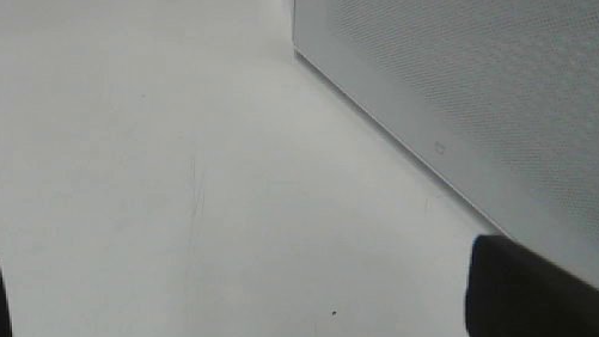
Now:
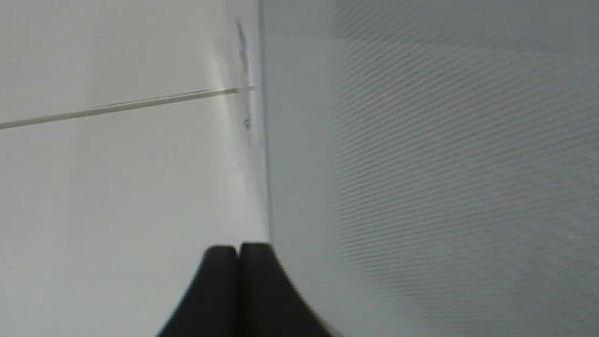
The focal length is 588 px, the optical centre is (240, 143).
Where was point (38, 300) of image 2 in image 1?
[135, 51]
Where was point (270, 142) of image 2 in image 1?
out of view
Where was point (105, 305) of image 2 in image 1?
[179, 58]
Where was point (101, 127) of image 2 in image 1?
out of view
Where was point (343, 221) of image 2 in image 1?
[337, 2]
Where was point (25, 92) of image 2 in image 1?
out of view
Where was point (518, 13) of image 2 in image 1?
out of view
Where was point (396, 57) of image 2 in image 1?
out of view
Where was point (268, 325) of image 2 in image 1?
on the gripper
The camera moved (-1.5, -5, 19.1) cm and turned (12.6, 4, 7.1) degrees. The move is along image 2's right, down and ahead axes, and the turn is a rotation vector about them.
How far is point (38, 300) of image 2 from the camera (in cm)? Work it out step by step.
Same point in image 1: (135, 51)
Lens distortion: small
Corrected for the turn = (135, 51) rotated by (-12.6, -4, -7.1) degrees = (90, 197)
Disparity in y = 197 - 300 = -103 px
Pixels from centre = 197 - 143 = 54 px
Depth = (focal length * move down - pixels from centre * move ahead) / disparity = (588 * (-5) - 54 * 19.1) / (-103) = (-2940 - 1031.4) / (-103) = -3971.4 / (-103) = 38.6 cm
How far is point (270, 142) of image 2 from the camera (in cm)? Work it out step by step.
Same point in image 1: out of view, so can't triangulate
Estimated depth ~ 30.1 cm
